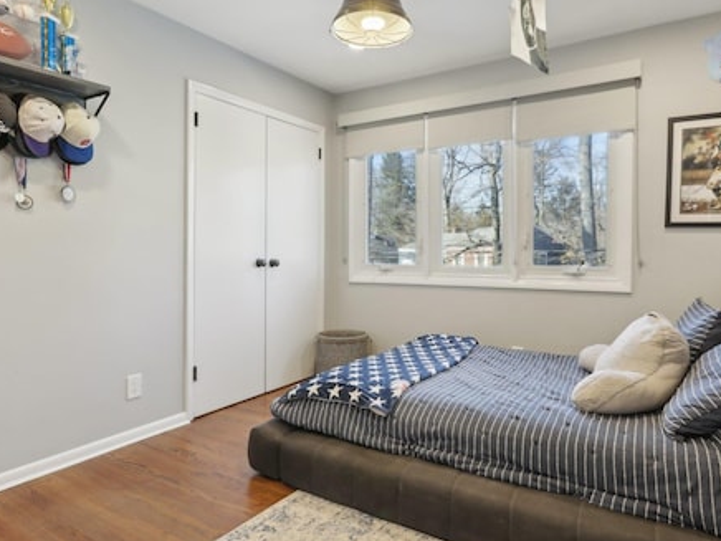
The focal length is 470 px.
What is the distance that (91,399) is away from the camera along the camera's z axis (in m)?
2.57

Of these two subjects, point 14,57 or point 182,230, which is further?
point 182,230

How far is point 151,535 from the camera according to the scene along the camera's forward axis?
189 centimetres

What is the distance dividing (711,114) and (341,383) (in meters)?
2.61

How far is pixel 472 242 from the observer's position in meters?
3.61

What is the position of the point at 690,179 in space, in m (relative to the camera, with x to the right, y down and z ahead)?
(1.98, -0.55, 2.70)

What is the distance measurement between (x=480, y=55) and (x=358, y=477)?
285 cm

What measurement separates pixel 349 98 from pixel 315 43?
3.28ft

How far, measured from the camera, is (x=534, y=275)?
333 cm

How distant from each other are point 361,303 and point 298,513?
2209mm

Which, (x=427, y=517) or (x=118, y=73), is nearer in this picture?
(x=427, y=517)

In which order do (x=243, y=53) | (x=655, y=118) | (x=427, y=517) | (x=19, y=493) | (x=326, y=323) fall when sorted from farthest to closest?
(x=326, y=323) → (x=243, y=53) → (x=655, y=118) → (x=19, y=493) → (x=427, y=517)

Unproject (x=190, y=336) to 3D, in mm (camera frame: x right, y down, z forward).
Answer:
(-1078, 415, 3040)

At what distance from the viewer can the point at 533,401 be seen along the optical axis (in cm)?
204

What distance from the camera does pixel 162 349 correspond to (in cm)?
290

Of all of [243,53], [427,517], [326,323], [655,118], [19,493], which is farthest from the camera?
[326,323]

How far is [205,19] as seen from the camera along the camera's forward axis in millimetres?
2797

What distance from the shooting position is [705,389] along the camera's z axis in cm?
157

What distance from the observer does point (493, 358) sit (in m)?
2.82

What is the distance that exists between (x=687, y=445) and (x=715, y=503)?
170 millimetres

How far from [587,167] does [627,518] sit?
2276 millimetres

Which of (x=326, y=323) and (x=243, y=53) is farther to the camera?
(x=326, y=323)

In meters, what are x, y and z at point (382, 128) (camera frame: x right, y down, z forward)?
(0.19, -1.21, 3.88)
